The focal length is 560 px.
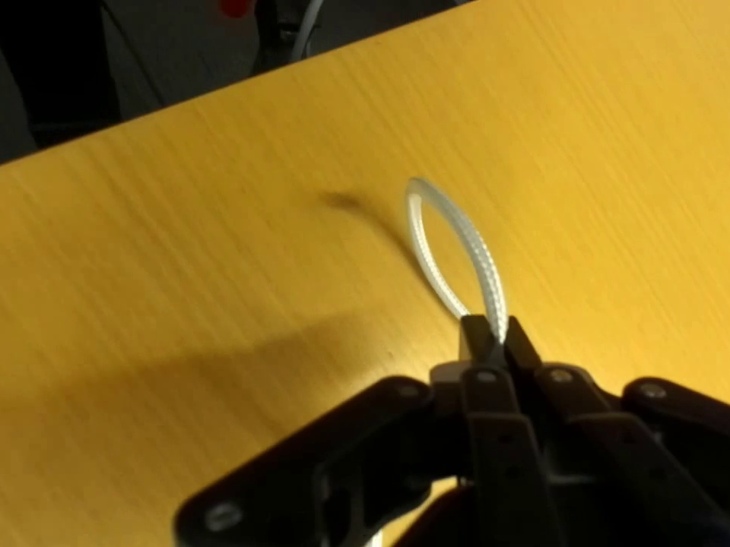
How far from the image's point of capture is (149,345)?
194 millimetres

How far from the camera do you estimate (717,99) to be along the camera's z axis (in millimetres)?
311

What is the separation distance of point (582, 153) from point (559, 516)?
9.07 inches

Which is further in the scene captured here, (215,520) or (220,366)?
(220,366)

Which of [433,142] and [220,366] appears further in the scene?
[433,142]

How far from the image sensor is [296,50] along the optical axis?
10.72 inches

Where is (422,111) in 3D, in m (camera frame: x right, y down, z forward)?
(0.025, -0.072, 0.246)

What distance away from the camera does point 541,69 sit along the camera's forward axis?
0.272 metres

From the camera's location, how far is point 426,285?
9.16 inches

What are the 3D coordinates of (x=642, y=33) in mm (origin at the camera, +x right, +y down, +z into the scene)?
(152, -132, 300)

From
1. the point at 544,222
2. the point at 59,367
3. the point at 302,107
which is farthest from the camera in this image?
the point at 544,222

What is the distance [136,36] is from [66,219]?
3.433ft

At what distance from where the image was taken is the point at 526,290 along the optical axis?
248mm

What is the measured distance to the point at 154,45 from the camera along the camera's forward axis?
109.5cm

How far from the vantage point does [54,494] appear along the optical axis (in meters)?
0.177

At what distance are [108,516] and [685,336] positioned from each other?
265mm

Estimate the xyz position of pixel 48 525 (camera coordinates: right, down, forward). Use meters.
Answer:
(-0.097, 0.077, 0.175)

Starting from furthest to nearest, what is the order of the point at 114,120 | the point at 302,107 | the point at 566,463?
1. the point at 114,120
2. the point at 302,107
3. the point at 566,463

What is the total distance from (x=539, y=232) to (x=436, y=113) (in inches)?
2.84

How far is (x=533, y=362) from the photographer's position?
0.138 m

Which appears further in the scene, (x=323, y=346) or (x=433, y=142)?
(x=433, y=142)

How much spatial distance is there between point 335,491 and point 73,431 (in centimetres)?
12.2

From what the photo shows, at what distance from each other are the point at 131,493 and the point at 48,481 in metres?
0.024
